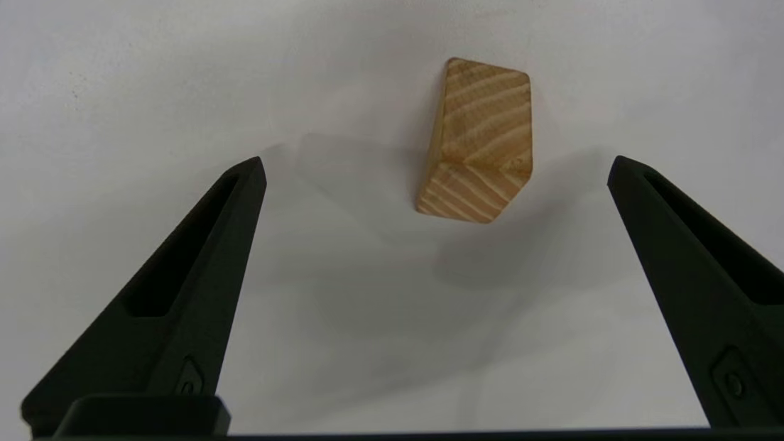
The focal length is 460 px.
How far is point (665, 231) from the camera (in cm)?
10.0
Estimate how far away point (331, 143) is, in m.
0.141
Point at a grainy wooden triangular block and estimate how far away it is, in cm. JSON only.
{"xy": [480, 148], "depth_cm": 12.0}
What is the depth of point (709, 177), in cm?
14.9
